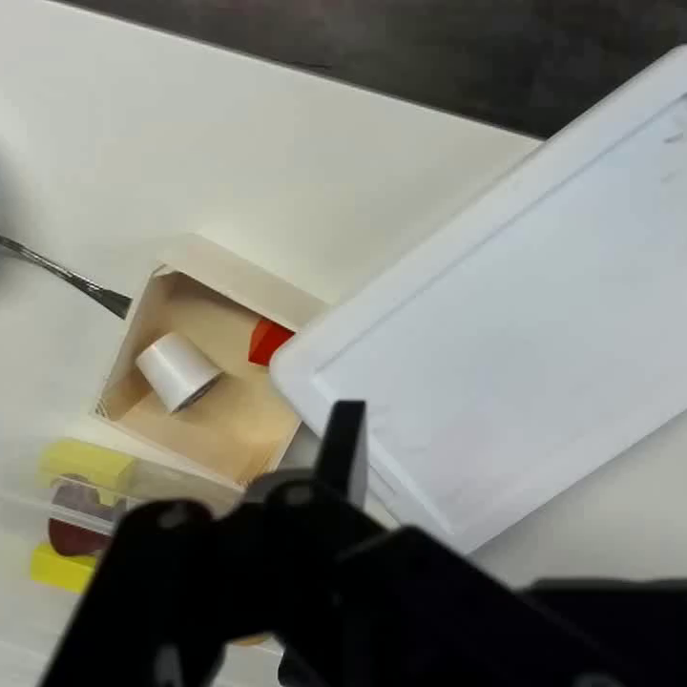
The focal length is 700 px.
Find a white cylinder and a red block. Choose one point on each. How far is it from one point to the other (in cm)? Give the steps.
White cylinder: at (176, 371), depth ≈ 47.7 cm
Red block: at (270, 340), depth ≈ 48.0 cm
Gap in the image plane ≈ 6.7 cm
Depth gap = 48.0 − 47.7 = 0.3 cm
Straight-line distance = √(gap in the image plane² + depth gap²) = √(6.7² + 0.3²) = 6.7 cm
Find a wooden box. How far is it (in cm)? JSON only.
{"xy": [245, 276], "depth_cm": 47.9}
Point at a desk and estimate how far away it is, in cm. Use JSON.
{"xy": [341, 190], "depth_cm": 47.6}
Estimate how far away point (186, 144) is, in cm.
47.6
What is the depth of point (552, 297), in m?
0.444
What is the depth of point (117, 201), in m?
0.493
